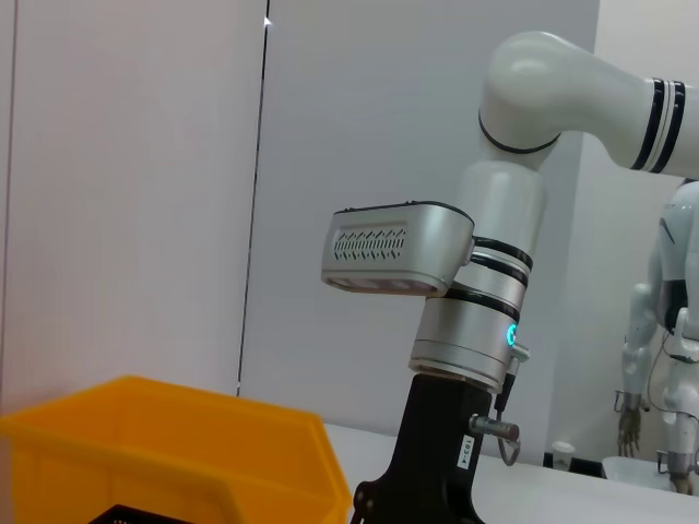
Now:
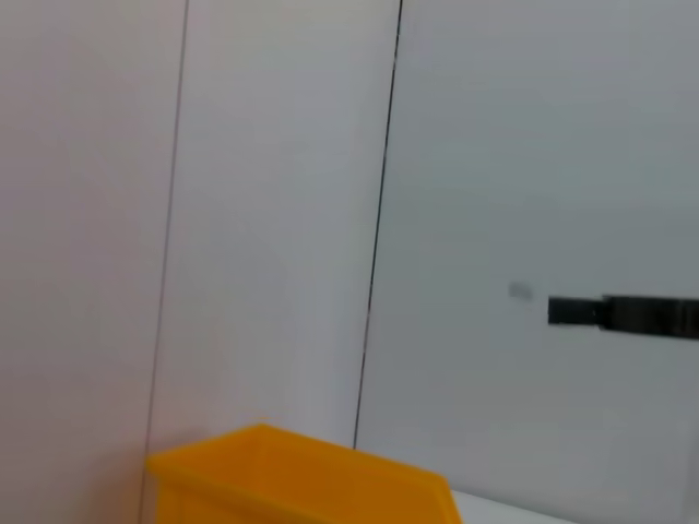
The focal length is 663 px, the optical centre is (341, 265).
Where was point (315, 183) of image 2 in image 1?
[181, 120]
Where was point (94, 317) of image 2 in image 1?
out of view
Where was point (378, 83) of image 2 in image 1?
[247, 13]
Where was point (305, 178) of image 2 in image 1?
[169, 114]
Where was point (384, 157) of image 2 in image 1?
[258, 94]
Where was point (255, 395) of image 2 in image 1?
[124, 347]
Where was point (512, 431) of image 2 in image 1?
[391, 366]
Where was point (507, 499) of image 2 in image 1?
[387, 430]
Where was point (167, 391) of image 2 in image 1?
[19, 347]
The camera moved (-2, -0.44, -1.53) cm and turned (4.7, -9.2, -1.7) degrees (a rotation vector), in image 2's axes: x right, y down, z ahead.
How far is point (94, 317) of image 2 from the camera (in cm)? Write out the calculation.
In image 1: out of view, so can't triangulate
Depth by eye ≈ 48.6 cm
